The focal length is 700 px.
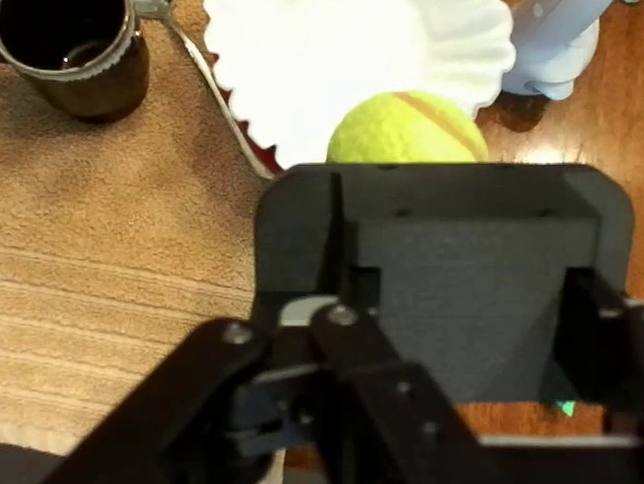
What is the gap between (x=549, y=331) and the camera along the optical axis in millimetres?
151

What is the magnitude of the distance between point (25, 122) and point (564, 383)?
0.374 m

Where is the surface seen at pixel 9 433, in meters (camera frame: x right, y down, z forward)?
(-0.173, 0.105, 0.393)

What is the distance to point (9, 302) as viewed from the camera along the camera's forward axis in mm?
407

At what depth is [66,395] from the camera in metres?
0.398

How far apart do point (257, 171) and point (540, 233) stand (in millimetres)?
298

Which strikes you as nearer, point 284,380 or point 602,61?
point 284,380

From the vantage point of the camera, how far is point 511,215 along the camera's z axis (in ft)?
0.478

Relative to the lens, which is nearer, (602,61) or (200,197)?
(200,197)

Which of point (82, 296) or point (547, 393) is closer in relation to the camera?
point (547, 393)

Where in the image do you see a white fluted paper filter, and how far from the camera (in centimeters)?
(369, 25), 38.3 centimeters

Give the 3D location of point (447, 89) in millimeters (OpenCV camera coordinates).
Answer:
(66, -80, 361)

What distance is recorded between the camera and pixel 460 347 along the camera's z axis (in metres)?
0.151

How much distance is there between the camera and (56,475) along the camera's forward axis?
0.088 meters

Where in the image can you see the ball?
[406, 131]

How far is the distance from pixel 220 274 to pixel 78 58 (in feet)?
0.538

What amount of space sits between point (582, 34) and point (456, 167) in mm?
295

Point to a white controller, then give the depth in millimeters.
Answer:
(564, 8), 371 millimeters

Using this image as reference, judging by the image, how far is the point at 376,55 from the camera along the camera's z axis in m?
0.376

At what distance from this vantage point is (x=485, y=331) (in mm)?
150
